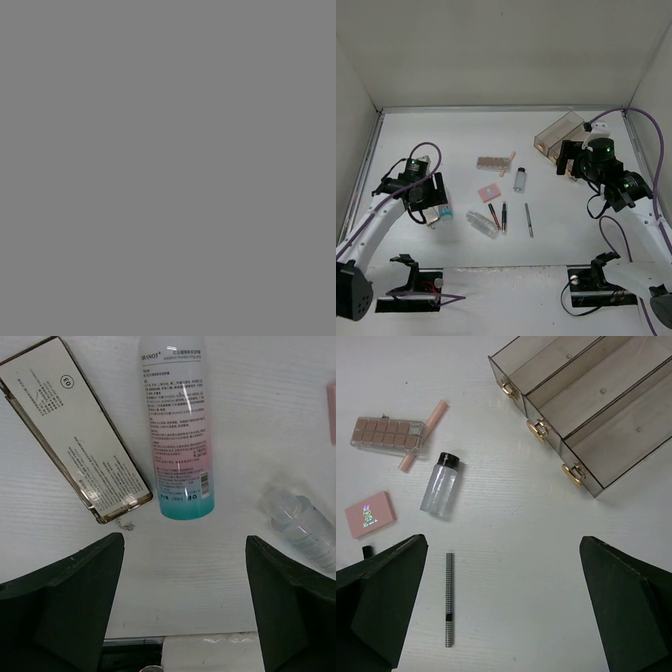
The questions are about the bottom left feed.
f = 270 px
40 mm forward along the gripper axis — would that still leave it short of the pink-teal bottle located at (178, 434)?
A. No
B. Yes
B
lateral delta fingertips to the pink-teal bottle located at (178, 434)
4 mm to the left.
